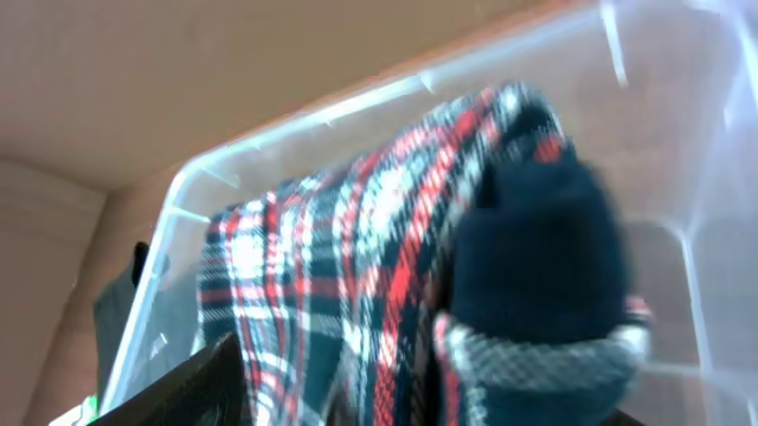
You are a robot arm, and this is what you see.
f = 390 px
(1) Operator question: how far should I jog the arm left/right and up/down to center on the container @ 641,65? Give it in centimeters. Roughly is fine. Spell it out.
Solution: right seven centimetres, up six centimetres
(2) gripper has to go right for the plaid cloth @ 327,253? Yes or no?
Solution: no
